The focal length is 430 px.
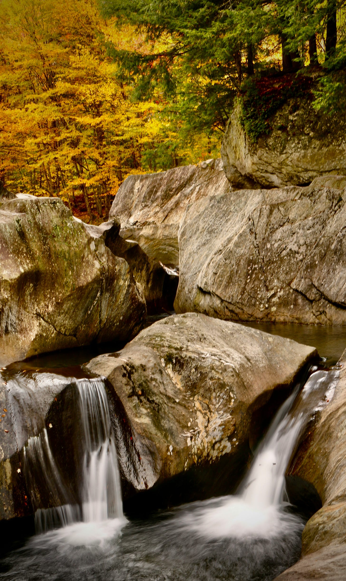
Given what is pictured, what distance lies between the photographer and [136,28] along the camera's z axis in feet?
32.1

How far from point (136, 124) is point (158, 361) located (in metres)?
13.0

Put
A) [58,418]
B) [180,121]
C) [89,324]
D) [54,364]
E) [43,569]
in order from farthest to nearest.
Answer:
[180,121] > [89,324] > [54,364] > [58,418] > [43,569]

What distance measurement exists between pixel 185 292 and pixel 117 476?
255 inches

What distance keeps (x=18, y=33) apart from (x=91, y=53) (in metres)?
2.71

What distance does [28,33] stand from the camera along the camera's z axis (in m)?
15.9

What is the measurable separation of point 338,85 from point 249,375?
5394 millimetres

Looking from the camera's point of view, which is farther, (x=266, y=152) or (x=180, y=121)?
(x=180, y=121)

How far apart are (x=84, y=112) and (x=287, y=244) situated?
1132cm

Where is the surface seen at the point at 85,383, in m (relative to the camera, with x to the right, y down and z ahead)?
(-0.89, 0.94, 4.34)

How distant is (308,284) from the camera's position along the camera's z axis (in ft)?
27.9

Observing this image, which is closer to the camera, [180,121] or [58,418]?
[58,418]

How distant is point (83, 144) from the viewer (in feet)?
55.1

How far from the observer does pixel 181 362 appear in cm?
468

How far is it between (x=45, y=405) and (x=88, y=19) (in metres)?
17.1

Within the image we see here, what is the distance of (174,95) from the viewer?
36.6 feet

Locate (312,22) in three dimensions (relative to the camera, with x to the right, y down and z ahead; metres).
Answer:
(2.29, -4.38, 7.00)

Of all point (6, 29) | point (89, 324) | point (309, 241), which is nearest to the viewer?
point (89, 324)

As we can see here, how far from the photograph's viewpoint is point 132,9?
9414 millimetres

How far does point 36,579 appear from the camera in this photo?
3.38 m

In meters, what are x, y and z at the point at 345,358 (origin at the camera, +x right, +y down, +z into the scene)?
(2.05, 0.81, 5.09)

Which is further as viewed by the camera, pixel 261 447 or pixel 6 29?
pixel 6 29

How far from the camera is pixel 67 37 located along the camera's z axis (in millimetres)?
16578
